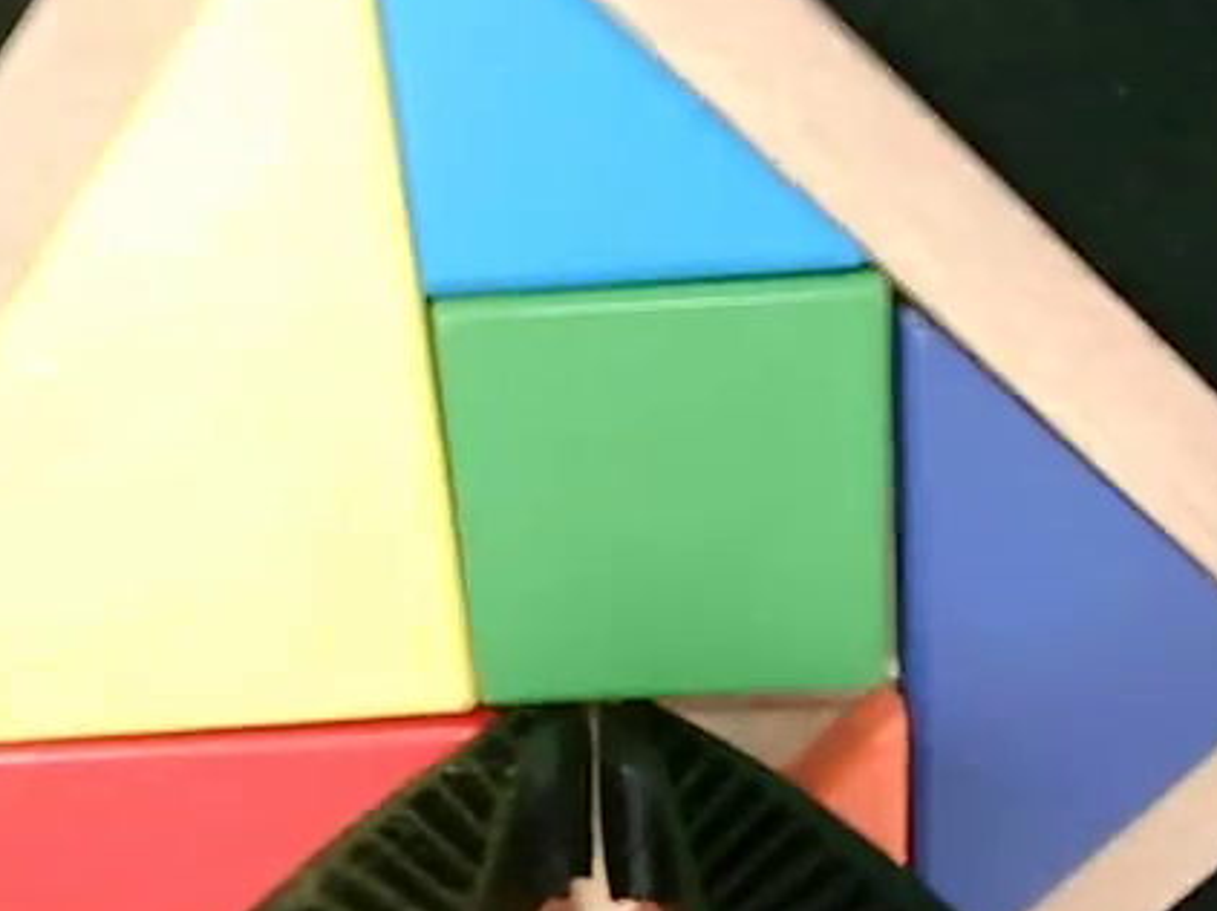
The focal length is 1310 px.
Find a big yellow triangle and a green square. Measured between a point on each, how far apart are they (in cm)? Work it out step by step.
Big yellow triangle: pixel (168, 514), depth ≈ 11.3 cm
Green square: pixel (667, 451), depth ≈ 11.2 cm
Gap in the image plane ≈ 4.3 cm
Depth gap = 11.3 - 11.2 = 0.1 cm
Straight-line distance = √(gap in the image plane² + depth gap²) = √(4.3² + 0.1²) = 4.3 cm
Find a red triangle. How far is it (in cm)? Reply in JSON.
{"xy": [111, 854], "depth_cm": 12.4}
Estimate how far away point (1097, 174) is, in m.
0.11
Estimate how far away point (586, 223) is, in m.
0.11
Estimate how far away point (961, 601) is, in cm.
11.9
